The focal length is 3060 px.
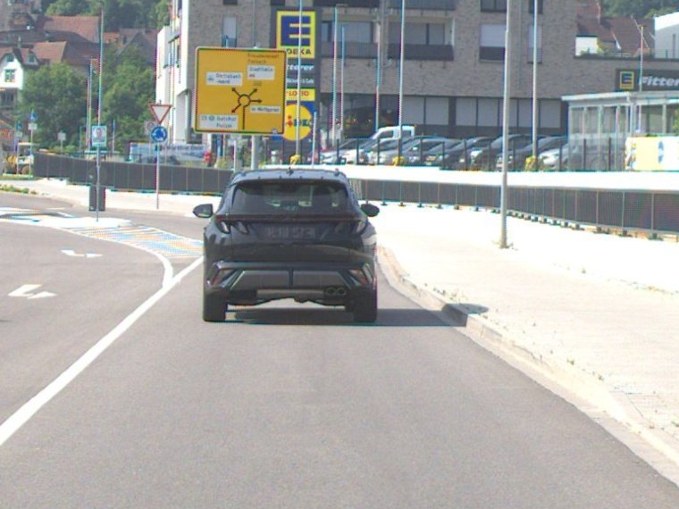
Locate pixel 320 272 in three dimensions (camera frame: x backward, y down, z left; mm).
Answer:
(-31493, 187, 198)

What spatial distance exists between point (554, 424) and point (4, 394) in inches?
174

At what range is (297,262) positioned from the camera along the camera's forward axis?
31519mm

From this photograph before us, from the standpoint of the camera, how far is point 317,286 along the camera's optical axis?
103ft

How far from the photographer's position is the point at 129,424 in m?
19.6

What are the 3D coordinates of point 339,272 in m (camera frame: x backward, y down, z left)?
(-31.61, 0.19, -0.01)

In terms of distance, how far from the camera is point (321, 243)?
31.4 metres

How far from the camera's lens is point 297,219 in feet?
104

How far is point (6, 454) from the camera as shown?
17252 mm

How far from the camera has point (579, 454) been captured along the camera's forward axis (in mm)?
17764

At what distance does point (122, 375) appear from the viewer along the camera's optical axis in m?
24.7

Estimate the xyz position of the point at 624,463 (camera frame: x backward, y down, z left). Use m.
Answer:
(-17.30, 1.17, -1.60)

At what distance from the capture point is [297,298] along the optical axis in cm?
3168
